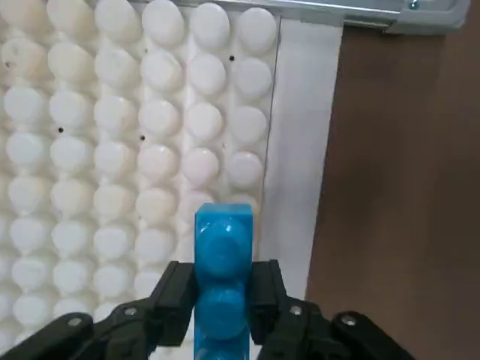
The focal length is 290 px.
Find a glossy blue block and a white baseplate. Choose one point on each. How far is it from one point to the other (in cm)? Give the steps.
Glossy blue block: at (223, 225), depth: about 12.6 cm
White baseplate: at (136, 109), depth: about 20.4 cm
Gap across the image: about 9.7 cm
Depth gap = 20.4 - 12.6 = 7.8 cm
Straight-line distance = sqrt(gap across the image^2 + depth gap^2) = sqrt(9.7^2 + 7.8^2) = 12.4 cm
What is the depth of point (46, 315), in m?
0.23
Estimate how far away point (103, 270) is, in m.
0.22
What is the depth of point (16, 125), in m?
0.21
